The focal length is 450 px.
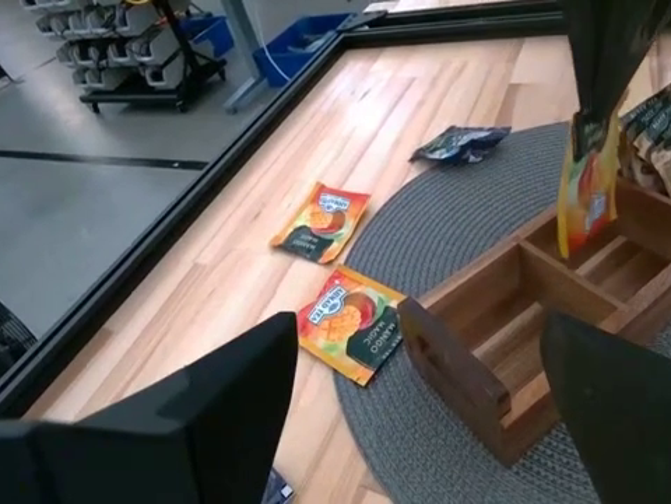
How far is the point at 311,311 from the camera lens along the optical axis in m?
0.307

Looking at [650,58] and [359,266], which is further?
[650,58]

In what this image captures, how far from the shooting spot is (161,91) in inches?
111.35

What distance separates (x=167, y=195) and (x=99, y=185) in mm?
505

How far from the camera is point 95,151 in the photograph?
278.6cm

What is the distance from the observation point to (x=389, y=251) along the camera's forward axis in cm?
33.7

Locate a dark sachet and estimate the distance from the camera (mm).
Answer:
(459, 143), 382 mm

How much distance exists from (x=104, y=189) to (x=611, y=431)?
267.1 cm

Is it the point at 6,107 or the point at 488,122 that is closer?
the point at 488,122

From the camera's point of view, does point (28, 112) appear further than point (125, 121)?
Yes

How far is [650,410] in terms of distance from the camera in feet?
0.213

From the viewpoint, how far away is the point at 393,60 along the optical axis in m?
0.581

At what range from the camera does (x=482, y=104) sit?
1.479ft

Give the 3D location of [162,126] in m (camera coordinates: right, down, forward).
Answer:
(-1.011, -0.739, 2.784)

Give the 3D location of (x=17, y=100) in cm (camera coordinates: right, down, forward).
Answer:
(-254.0, -121.8, 389.1)

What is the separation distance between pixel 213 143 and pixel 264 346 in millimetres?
2528

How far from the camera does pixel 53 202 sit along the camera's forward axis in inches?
97.44

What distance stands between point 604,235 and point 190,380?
28.5cm
